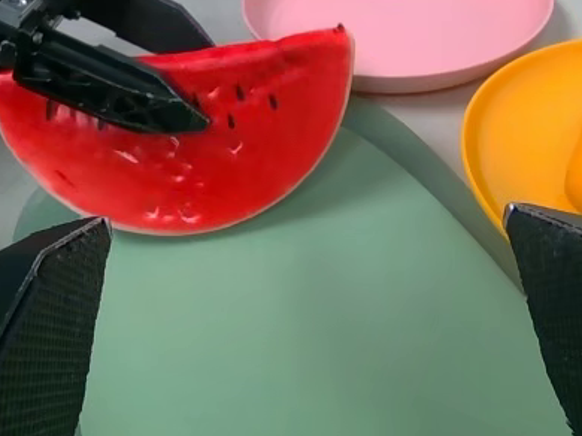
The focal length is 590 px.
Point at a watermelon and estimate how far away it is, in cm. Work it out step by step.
Location: (272, 97)
Edge pixels: (22, 163), (340, 120)
Size in the image = sqrt((340 - 22)^2 + (163 - 120)^2) = 321 px
Physical size ≈ 13.8 cm
Distance from the camera = focal length * physical size / size in the image = 590 * 13.8 / 321 = 25.4 cm
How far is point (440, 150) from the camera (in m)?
0.29
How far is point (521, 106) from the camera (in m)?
0.29
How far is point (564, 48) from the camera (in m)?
0.30
